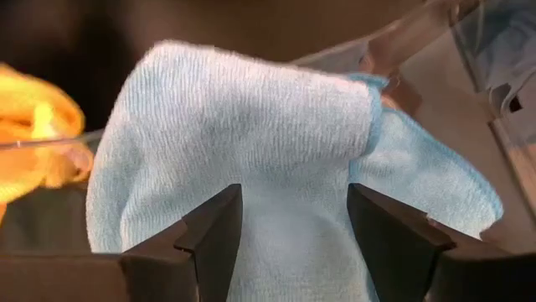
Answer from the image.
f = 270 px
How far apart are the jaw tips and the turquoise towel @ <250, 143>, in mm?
30 millimeters
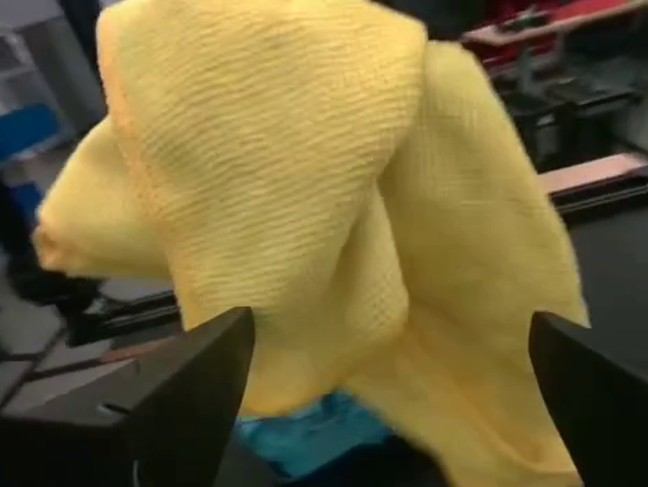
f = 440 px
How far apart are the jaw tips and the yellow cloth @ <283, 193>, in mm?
44 millimeters
